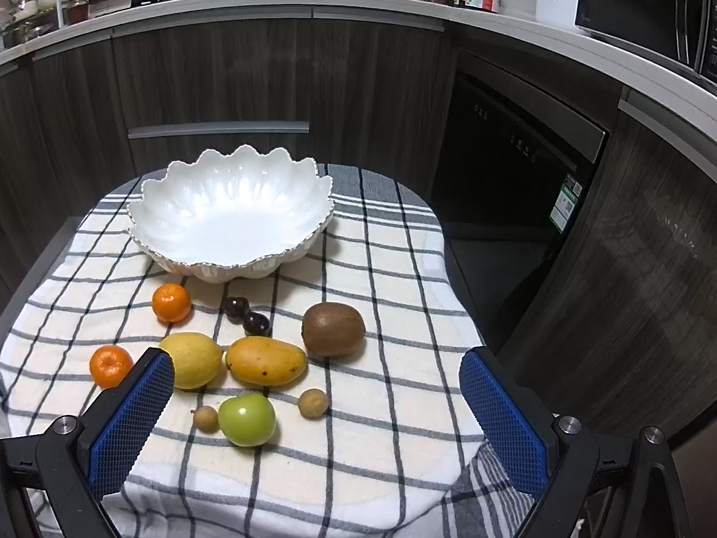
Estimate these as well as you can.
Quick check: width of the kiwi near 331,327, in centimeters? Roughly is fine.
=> About 6 cm.
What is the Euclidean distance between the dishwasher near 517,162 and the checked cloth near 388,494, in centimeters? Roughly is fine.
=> About 59 cm.
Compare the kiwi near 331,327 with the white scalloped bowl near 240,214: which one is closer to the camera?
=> The kiwi.
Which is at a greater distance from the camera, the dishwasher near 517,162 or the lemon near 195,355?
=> The dishwasher.
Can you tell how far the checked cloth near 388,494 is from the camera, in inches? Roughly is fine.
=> About 9 in.
